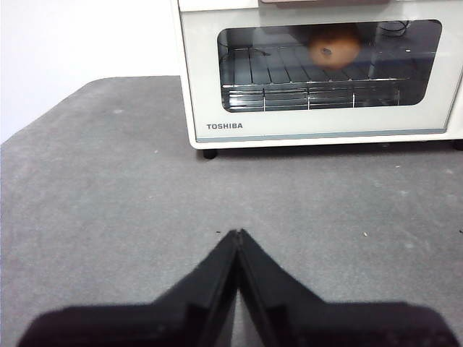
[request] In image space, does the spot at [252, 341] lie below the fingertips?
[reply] Yes.
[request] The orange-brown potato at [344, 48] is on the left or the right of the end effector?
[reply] The answer is right.
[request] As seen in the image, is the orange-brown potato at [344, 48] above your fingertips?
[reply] Yes.
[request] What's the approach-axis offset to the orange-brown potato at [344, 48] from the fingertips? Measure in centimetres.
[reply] Estimated 25.2 cm.
